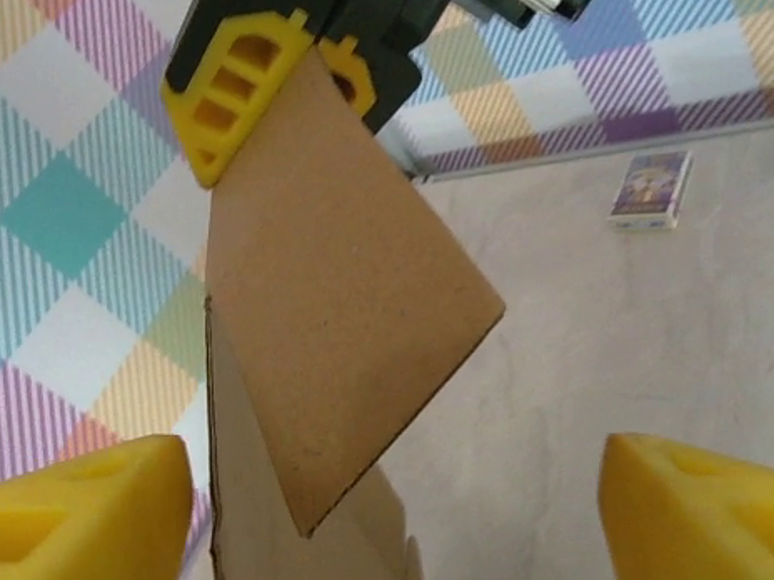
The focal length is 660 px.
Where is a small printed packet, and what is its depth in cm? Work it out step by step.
Location: (649, 190)
Edge pixels: (622, 181), (681, 195)
Size in the image = √((681 - 622)² + (195 - 181)²) = 61 px
Physical size ≈ 6.1 cm
Depth = focal length × physical size / size in the image = 660 × 6.1 / 61 = 66.0 cm
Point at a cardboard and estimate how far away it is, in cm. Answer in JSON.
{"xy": [341, 305], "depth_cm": 9.9}
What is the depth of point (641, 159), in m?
0.657
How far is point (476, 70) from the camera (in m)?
0.812
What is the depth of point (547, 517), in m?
0.471
